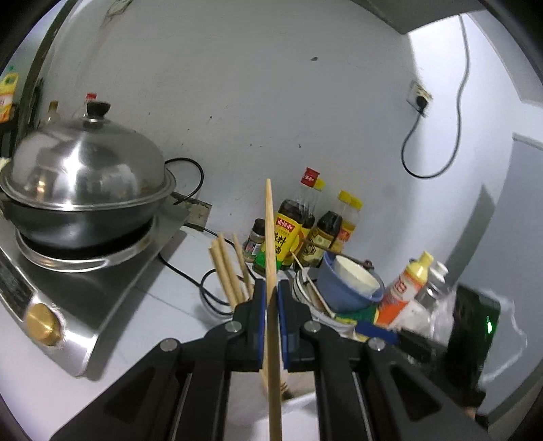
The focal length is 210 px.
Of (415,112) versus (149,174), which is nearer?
(149,174)

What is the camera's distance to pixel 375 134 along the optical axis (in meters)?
0.49

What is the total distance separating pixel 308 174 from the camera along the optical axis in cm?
41.0

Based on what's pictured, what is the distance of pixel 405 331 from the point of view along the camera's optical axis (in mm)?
191

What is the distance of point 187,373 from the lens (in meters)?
0.06

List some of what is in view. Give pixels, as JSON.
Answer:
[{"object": "lidded wok", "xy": [80, 189]}]

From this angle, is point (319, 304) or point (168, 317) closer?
point (168, 317)

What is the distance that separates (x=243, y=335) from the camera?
0.251 feet

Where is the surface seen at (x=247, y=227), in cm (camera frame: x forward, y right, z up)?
(56.5, -6.6, -1.9)

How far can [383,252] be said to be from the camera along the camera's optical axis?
626 millimetres

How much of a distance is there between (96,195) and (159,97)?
1.281ft

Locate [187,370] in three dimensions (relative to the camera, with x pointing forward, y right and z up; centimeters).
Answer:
(5.8, -3.1, -5.6)

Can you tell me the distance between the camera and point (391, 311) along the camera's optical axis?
1.124 feet

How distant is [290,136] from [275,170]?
0.09 meters

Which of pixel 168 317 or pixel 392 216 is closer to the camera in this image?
pixel 168 317

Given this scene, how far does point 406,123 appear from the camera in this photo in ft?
1.55

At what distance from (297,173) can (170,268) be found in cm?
37.0

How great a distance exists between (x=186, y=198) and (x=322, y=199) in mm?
358
